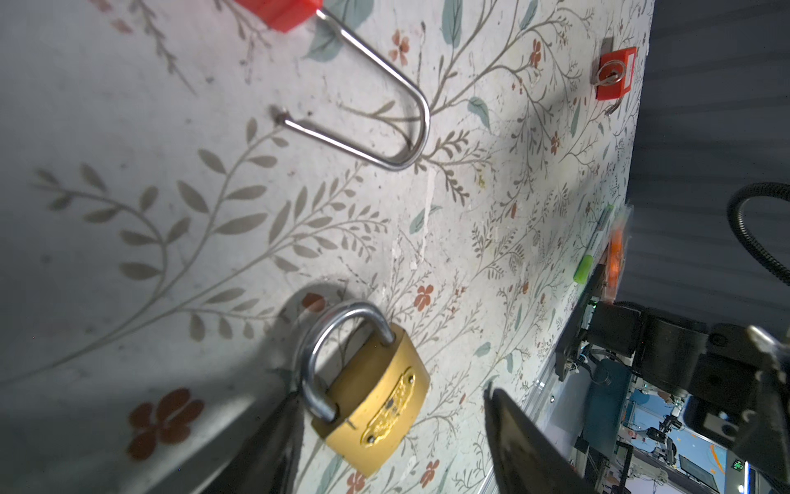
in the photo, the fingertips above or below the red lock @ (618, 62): Below.
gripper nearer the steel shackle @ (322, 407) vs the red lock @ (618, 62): The steel shackle.
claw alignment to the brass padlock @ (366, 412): 0.010 m to the left and 0.009 m down.
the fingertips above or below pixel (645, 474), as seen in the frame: Above.
